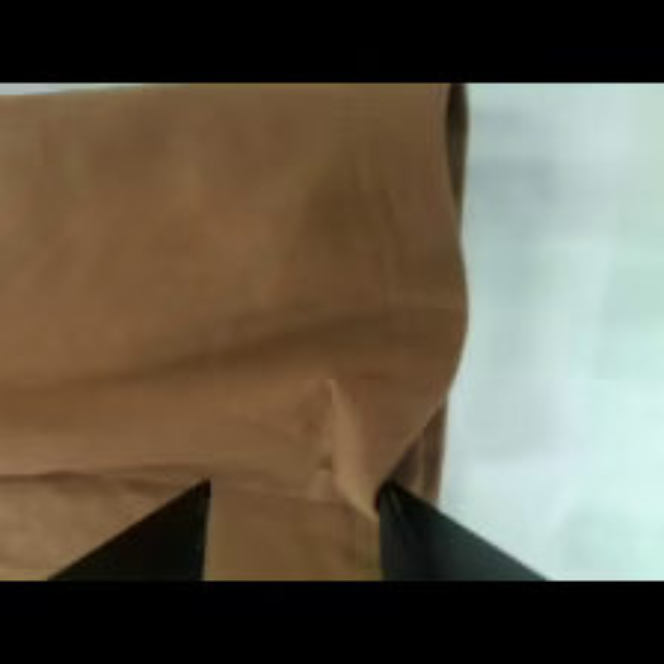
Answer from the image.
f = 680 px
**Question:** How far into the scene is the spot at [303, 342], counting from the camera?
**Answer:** Roughly 8 in.

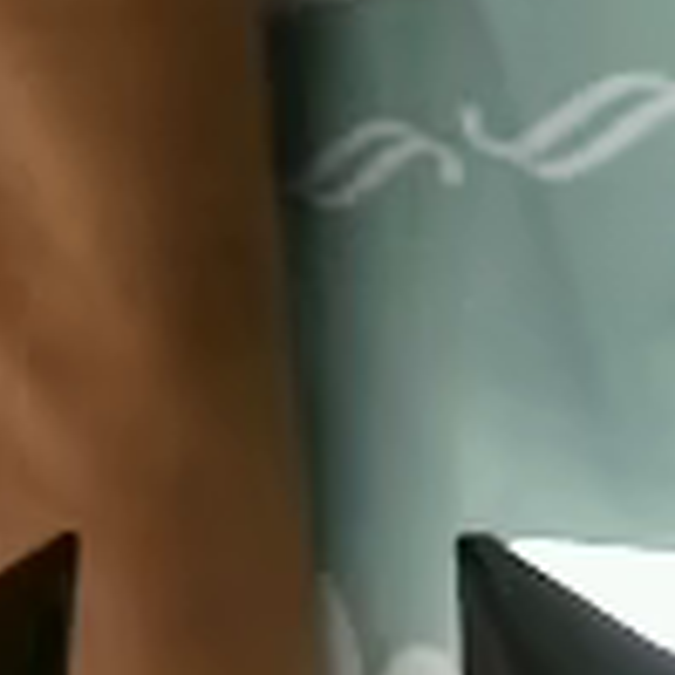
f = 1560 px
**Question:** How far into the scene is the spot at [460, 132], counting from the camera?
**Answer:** Roughly 7 in.

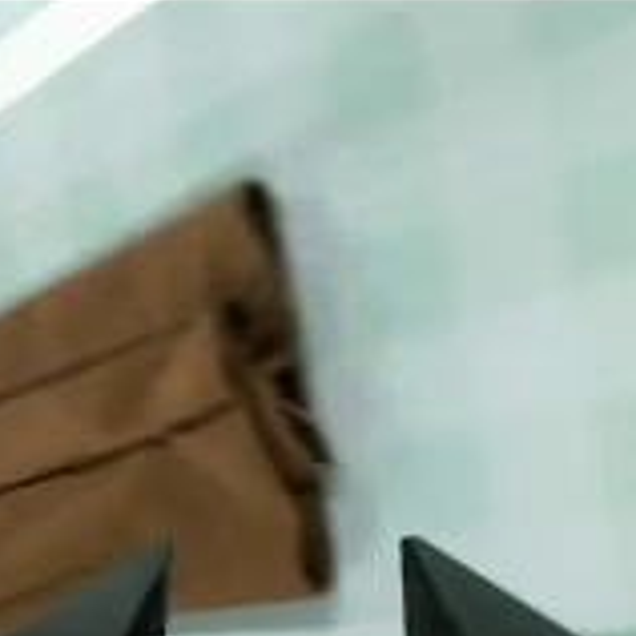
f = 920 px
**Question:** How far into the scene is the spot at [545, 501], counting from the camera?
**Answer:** Roughly 13 in.

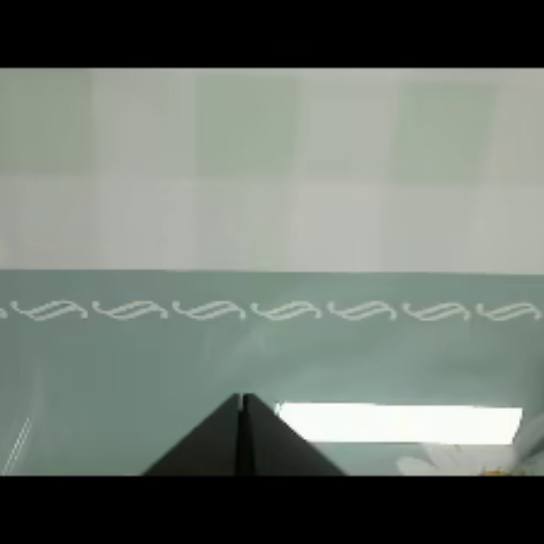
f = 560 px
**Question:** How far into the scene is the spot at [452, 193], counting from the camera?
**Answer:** Roughly 10 in.

